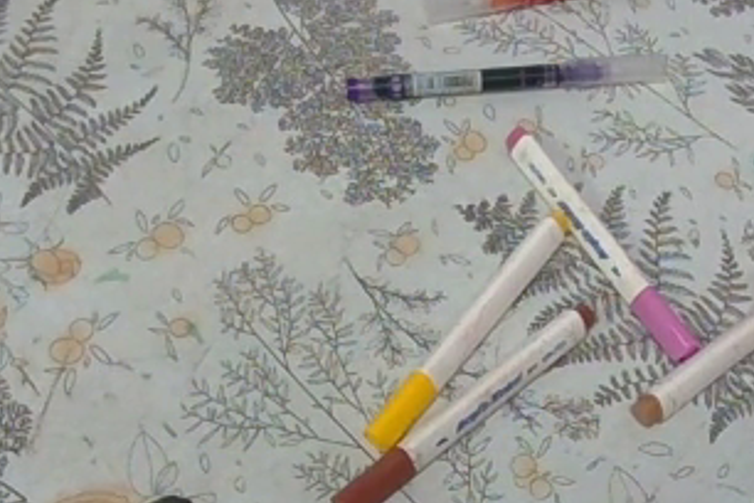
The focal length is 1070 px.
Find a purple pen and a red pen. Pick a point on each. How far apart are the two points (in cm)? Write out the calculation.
Purple pen: pixel (644, 67), depth ≈ 48.0 cm
Red pen: pixel (447, 6), depth ≈ 48.7 cm
Gap across the image ≈ 9.4 cm
Depth gap = 48.7 − 48.0 = 0.7 cm
Straight-line distance = √(gap across the image² + depth gap²) = √(9.4² + 0.7²) = 9.4 cm
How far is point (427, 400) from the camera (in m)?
0.393
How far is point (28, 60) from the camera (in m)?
0.458
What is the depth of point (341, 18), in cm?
48.3
